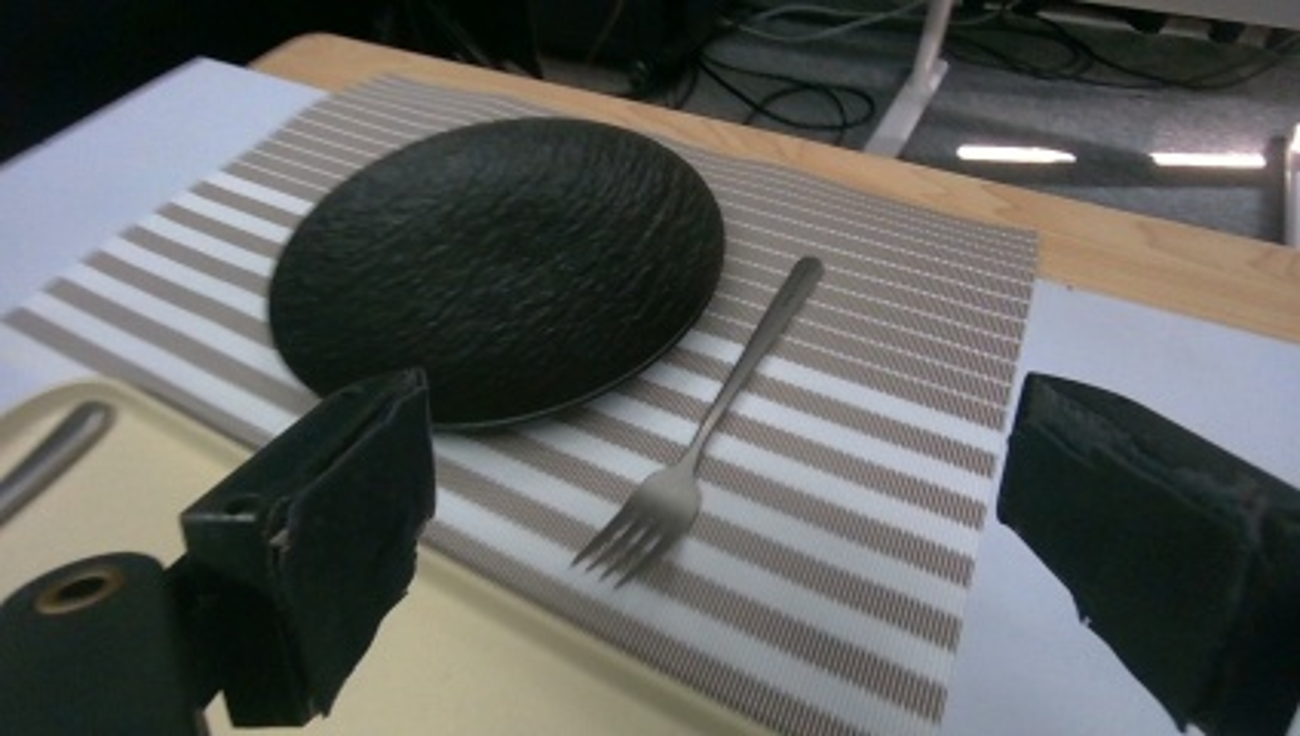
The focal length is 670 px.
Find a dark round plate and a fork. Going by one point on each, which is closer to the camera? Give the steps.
Dark round plate: at (504, 262), depth ≈ 32.1 cm
Fork: at (651, 522), depth ≈ 24.0 cm
Compare the depths: 24.0 < 32.1
Closer: fork
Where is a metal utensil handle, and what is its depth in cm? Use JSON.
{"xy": [804, 271], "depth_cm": 31.3}
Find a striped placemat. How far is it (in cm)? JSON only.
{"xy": [795, 611], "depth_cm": 21.8}
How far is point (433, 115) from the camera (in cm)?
43.1
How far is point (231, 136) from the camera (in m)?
0.42
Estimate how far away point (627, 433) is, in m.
0.27
